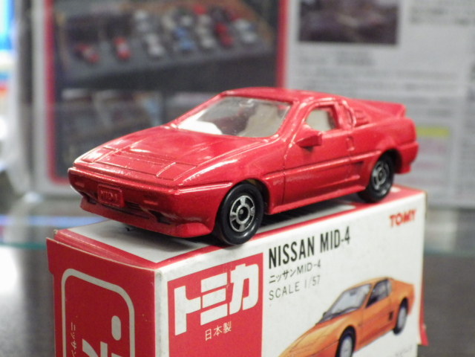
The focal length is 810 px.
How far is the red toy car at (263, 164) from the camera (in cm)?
16.0
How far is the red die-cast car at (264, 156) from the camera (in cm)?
16.0
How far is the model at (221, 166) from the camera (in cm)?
16.0
